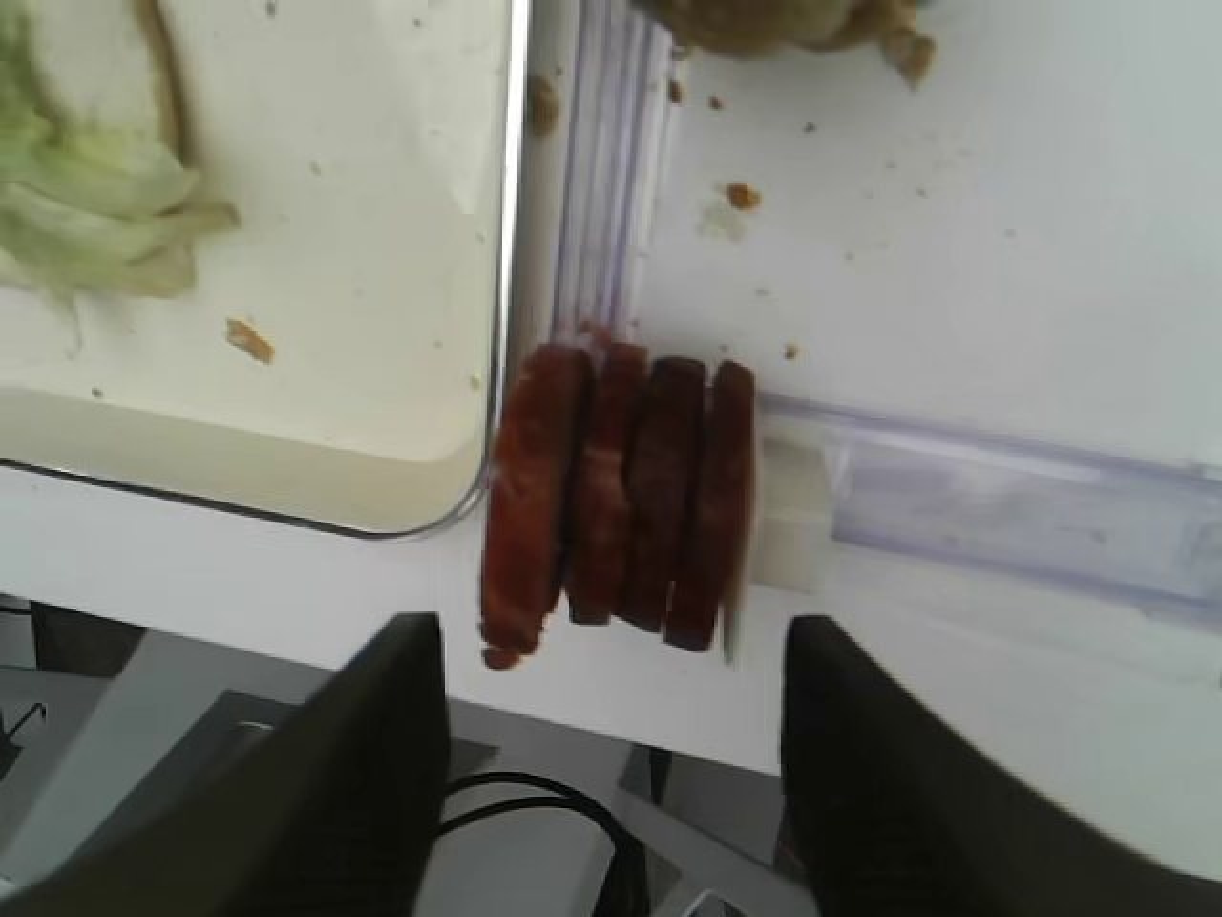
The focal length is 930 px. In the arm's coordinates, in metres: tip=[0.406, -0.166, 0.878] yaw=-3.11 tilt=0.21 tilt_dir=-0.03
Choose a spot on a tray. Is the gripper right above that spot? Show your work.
Tray: pixel (342, 409)
Where the gripper would land: (679, 497)
Gap right in the picture ≈ -0.094 m
Gap up in the picture ≈ -0.008 m (measured in the arm's xy plane; from this camera angle, the point appears above the landing spot)
Picture right, in the arm's axes = (cos(yaw), sin(yaw)) = (cos(-3.11), sin(-3.11)) = (-1.000, -0.032)
Picture up, in the arm's axes = (-sin(yaw), cos(yaw)) = (0.032, -1.000)
Move = gap right * picture right + gap up * picture up = -0.094 * (-1.000, -0.032) + (-0.008) * (0.032, -1.000) = (0.094, 0.011) m
Goal = tip + move = (0.406, -0.166) + (0.094, 0.011) = (0.500, -0.155) m
Distance to move = sqrt(0.094^2 + 0.011^2) = 0.095 m
Lined up (within 0.02 m)? 0.095 >= 0.02, so no
